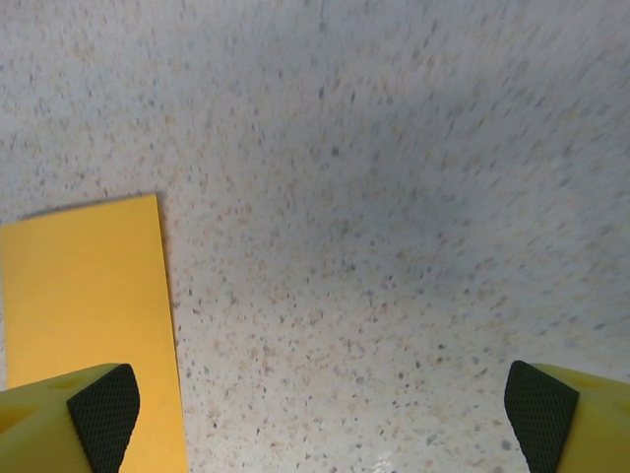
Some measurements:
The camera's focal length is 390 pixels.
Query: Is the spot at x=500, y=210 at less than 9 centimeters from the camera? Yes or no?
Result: no
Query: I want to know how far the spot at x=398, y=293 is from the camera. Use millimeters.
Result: 170 millimeters
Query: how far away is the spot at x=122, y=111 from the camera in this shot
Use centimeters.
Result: 22.0 centimeters
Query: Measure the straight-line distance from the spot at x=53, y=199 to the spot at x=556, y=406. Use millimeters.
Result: 257 millimeters
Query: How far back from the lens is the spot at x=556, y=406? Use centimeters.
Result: 7.5 centimeters
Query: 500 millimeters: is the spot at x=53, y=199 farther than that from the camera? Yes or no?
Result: no
